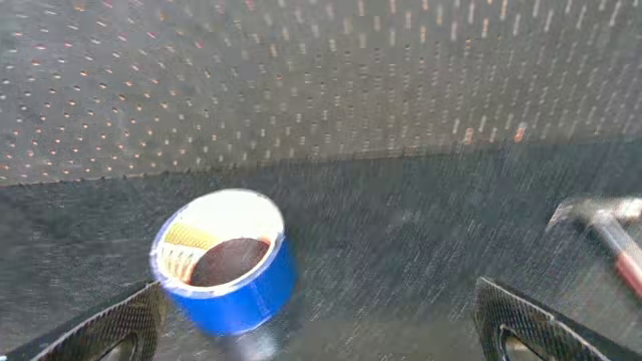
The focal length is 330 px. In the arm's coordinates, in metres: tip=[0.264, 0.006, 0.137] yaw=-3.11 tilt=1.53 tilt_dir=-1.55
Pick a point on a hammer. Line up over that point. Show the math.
Hammer: pixel (576, 212)
Going straight down, the gripper lands: below the image
Error right in the image: about 0.237 m
Error up in the image: about 0.189 m
Image right, in the arm's axes = (cos(yaw), sin(yaw)) = (cos(-3.11), sin(-3.11)) = (-1.000, -0.032)
Image up, in the arm's axes = (-sin(yaw), cos(yaw)) = (0.032, -1.000)
Move = error right * image right + error up * image up = 0.237 * (-1.000, -0.032) + 0.189 * (0.032, -1.000) = (-0.231, -0.197) m
New position = tip + move = (0.264, 0.006) + (-0.231, -0.197) = (0.033, -0.191) m
Distance to move = sqrt((-0.231)^2 + (-0.197)^2) = 0.304 m
Lined up already (within 0.02 m)? 0.304 >= 0.02, so no
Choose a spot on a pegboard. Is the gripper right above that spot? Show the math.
Pegboard: pixel (152, 86)
Going straight down, the gripper lands: below the image
Error right in the image: about -0.187 m
Error up in the image: about 0.253 m
Image right, in the arm's axes = (cos(yaw), sin(yaw)) = (cos(-3.11), sin(-3.11)) = (-1.000, -0.032)
Image up, in the arm's axes = (-sin(yaw), cos(yaw)) = (0.032, -1.000)
Move = error right * image right + error up * image up = -0.187 * (-1.000, -0.032) + 0.253 * (0.032, -1.000) = (0.195, -0.247) m
New position = tip + move = (0.264, 0.006) + (0.195, -0.247) = (0.459, -0.241) m
Distance to move = sqrt(0.195^2 + (-0.247)^2) = 0.315 m
Lined up (within 0.02 m)? 0.315 >= 0.02, so no
